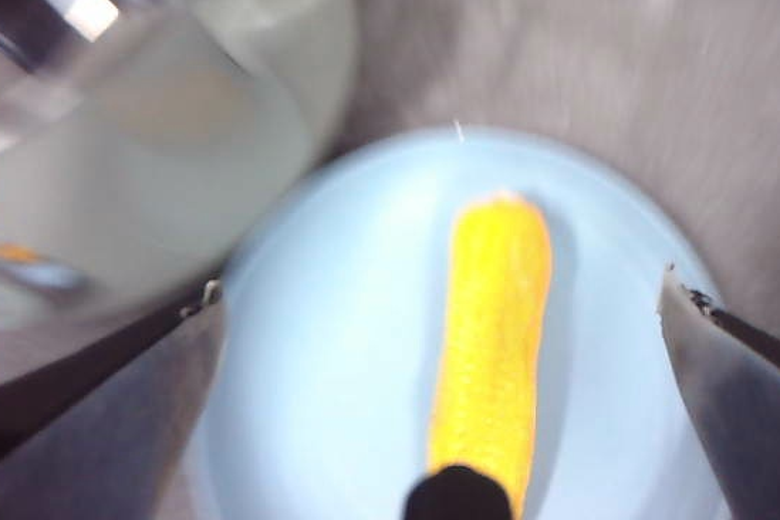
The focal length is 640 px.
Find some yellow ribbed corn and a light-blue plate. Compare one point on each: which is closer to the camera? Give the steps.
Yellow ribbed corn: pixel (485, 405), depth ≈ 22.0 cm
Light-blue plate: pixel (311, 434), depth ≈ 25.3 cm
Depths: 22.0 < 25.3
Closer to the camera: yellow ribbed corn
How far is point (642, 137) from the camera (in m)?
0.293
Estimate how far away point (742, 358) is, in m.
0.104
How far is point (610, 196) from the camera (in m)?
0.263
